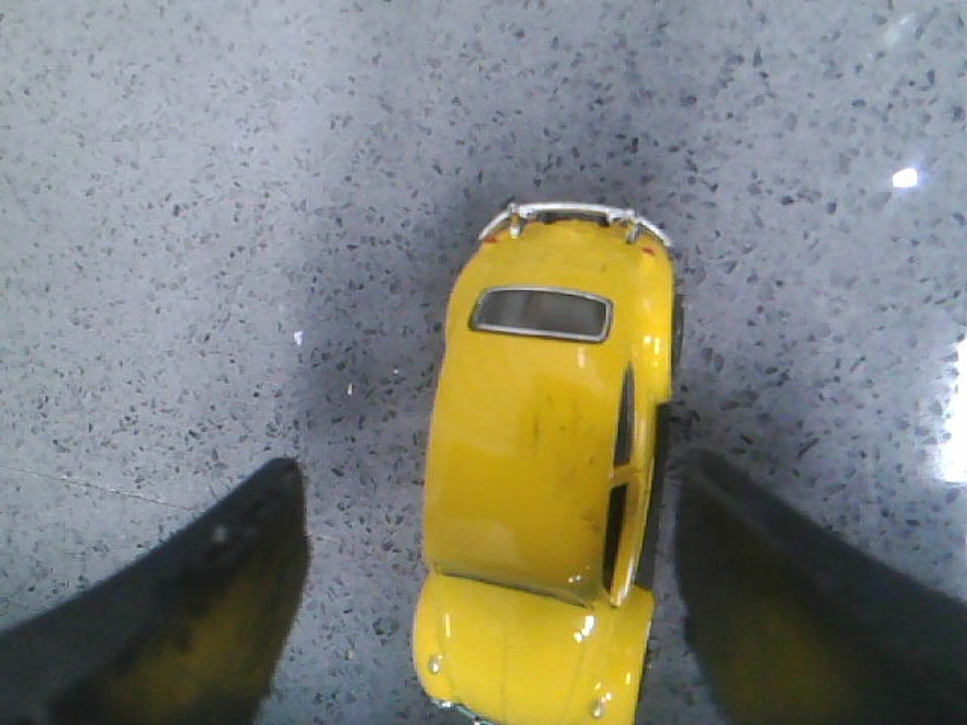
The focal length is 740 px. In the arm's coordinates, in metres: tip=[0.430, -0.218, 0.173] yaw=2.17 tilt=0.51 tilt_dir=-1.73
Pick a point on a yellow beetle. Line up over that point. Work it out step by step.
Yellow beetle: pixel (532, 620)
Where the gripper would land: (513, 520)
Gap right in the image ≈ 0.000 m
Gap up in the image ≈ -0.021 m
Image right, in the arm's axes = (cos(yaw), sin(yaw)) = (cos(2.17), sin(2.17)) = (-0.564, 0.826)
Image up, in the arm's axes = (-sin(yaw), cos(yaw)) = (-0.826, -0.564)
Move = gap right × image right + gap up × image up = 0.000 × (-0.564, 0.826) + (-0.021) × (-0.826, -0.564) = (0.017, 0.012) m
Target = tip + move = (0.430, -0.218) + (0.017, 0.012) = (0.447, -0.206) m
Length of the move = √(0.017² + 0.012²) = 0.021 m
Lined up before the move (within 0.02 m)? 0.021 ≥ 0.02, so no
